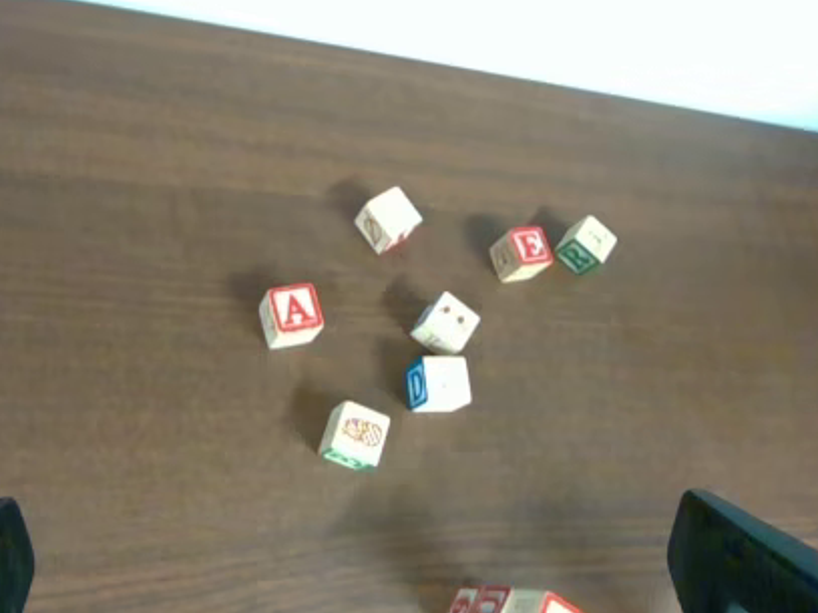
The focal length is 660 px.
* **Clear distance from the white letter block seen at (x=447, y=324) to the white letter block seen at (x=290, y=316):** 7 centimetres
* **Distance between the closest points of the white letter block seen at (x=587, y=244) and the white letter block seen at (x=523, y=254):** 3 centimetres
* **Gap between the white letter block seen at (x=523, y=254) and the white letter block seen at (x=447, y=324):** 6 centimetres
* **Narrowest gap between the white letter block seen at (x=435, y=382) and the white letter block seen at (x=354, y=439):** 3 centimetres
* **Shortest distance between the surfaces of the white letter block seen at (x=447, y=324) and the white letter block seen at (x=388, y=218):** 5 centimetres
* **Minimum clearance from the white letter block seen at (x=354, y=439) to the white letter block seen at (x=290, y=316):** 5 centimetres
